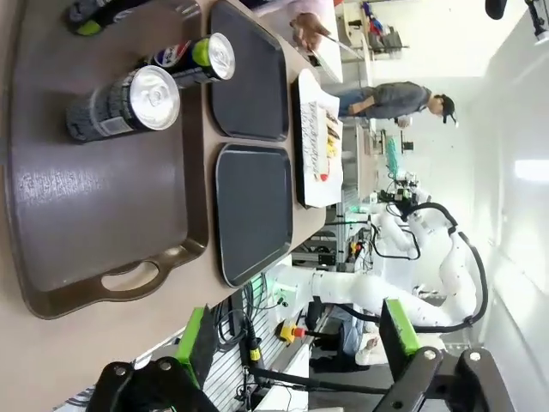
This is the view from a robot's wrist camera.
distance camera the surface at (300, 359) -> 137.4cm
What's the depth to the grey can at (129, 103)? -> 19.1cm
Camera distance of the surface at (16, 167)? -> 19.9cm
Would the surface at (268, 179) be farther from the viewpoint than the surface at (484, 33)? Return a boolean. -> false
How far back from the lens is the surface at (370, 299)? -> 100.6cm
